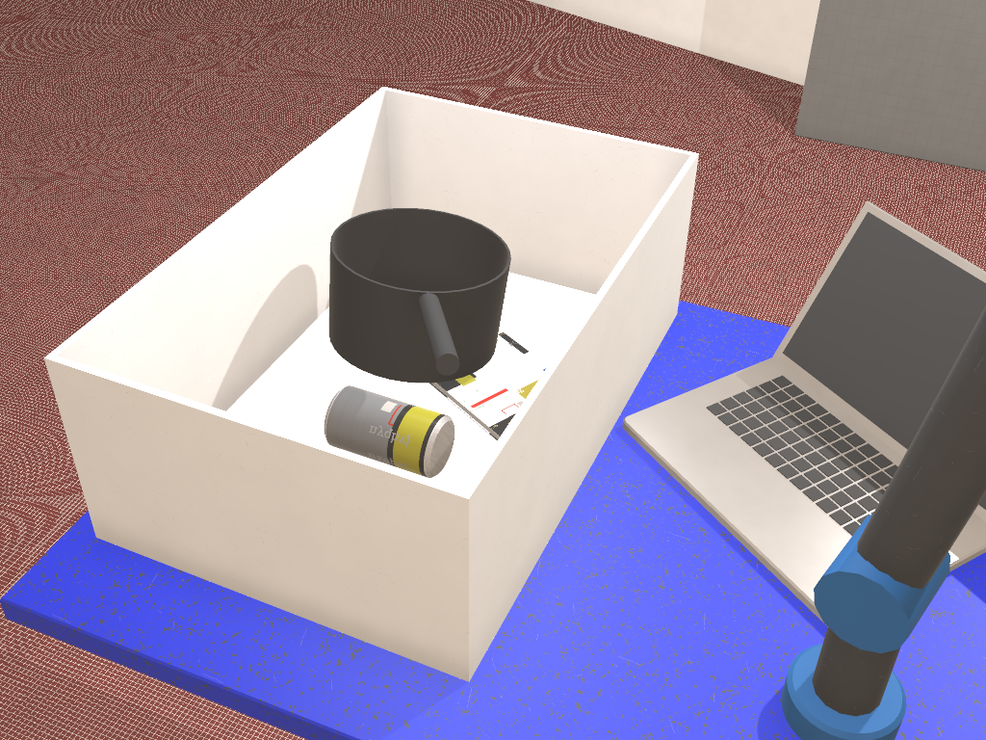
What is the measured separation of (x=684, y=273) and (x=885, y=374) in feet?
5.018

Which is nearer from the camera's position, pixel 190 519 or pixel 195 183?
pixel 190 519

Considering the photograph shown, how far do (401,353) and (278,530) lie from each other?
30.8 centimetres

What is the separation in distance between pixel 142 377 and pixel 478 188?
0.511 m

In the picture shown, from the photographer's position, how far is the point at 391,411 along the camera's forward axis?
45.75 inches

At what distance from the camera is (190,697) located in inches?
70.35

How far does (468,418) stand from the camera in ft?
4.119

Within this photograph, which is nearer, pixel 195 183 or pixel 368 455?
pixel 368 455

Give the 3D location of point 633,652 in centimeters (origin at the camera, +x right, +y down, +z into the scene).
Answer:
(12.4, 24.9, 101.5)

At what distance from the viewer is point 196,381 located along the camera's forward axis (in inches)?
46.91

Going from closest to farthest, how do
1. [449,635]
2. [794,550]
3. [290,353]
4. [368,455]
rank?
[449,635], [794,550], [368,455], [290,353]

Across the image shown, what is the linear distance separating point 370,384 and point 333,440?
131mm

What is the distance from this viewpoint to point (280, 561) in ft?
3.296

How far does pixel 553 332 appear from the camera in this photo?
4.530 ft

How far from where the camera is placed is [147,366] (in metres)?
1.106

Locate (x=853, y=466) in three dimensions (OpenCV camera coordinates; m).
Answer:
(0.373, 0.100, 1.189)

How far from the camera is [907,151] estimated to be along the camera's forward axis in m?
3.197
